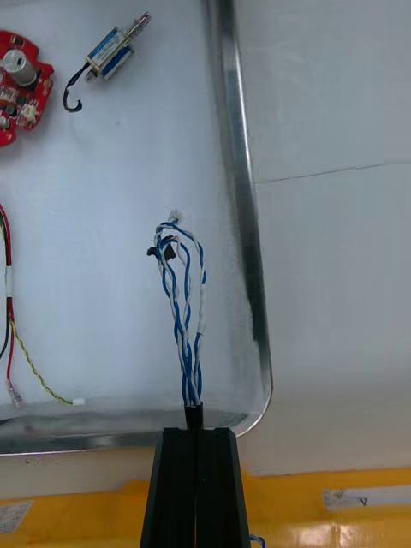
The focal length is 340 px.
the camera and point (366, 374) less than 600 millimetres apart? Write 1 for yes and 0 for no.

1

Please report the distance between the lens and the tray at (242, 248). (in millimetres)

239

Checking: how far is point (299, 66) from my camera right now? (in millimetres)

234

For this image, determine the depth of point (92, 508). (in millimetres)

246

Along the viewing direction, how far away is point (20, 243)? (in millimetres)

251

